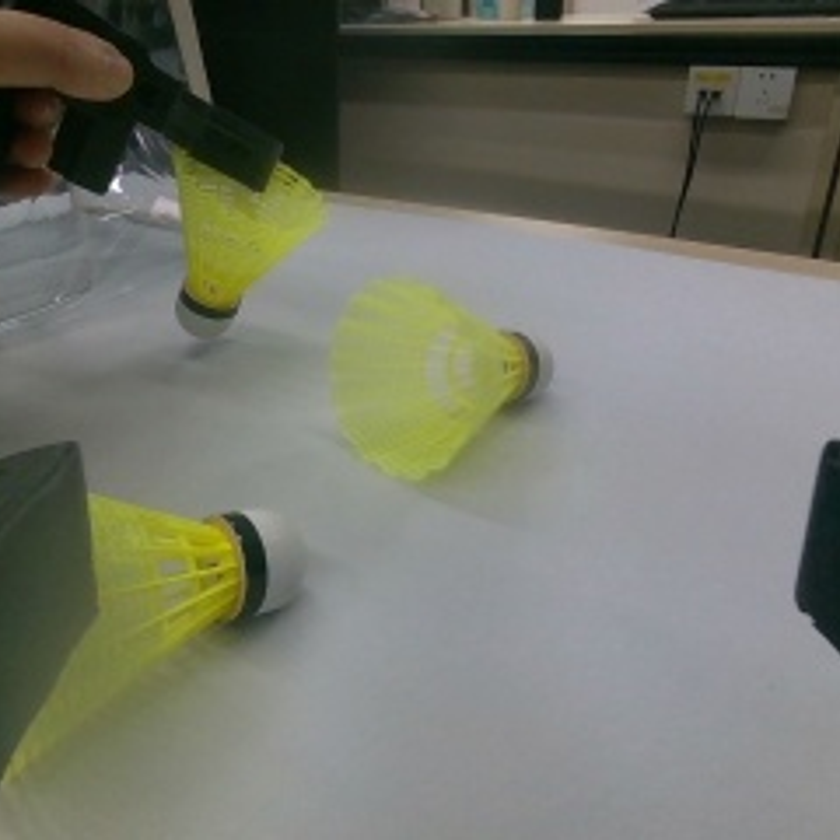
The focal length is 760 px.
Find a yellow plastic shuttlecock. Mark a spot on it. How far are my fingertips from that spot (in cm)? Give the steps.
Where the fingertips would meet: pixel (437, 463), depth ≈ 11.2 cm
Yellow plastic shuttlecock: pixel (432, 369), depth ≈ 26.6 cm
Forward = object depth − fingertip depth = 26.6 − 11.2 = 15.4 cm
Right of the fingertips ≈ 1.0 cm
Down from the fingertips ≈ -2.4 cm
Distance = √(forward² + right² + down²) = √(15.4² + 1.0² + (-2.4)²) = 15.6 cm
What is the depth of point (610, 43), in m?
1.368
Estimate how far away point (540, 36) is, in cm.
143.2
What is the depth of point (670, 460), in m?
0.252
